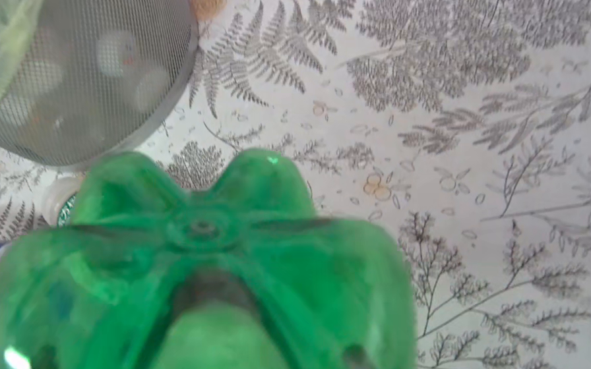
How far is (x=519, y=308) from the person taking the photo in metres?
0.267

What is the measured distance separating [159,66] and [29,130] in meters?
0.109

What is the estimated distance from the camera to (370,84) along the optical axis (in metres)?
0.328

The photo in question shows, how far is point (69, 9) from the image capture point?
238 mm

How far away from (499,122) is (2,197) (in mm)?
405

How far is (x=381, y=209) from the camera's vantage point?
0.978 ft

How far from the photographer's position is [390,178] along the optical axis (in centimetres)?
30.3

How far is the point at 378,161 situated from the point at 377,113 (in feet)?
0.110

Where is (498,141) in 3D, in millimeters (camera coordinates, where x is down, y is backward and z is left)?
(-26, -296, -116)

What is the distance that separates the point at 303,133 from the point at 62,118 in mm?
177

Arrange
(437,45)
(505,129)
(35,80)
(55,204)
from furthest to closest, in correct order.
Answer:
(55,204) > (437,45) > (505,129) > (35,80)

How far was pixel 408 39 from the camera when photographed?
33.4 cm

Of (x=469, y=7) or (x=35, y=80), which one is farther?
(x=469, y=7)

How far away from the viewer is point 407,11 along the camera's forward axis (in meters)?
0.341

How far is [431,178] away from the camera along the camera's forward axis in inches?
11.72

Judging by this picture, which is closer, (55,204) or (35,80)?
(35,80)

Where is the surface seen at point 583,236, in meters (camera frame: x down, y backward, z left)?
(0.022, -0.272, -0.142)

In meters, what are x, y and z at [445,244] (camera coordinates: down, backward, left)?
(0.029, -0.284, -0.081)

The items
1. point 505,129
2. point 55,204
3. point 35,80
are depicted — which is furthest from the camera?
point 55,204

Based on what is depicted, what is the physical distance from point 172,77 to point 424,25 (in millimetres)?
193

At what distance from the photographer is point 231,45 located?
1.220 feet

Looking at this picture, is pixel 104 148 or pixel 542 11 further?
pixel 104 148

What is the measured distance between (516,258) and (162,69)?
25.7cm
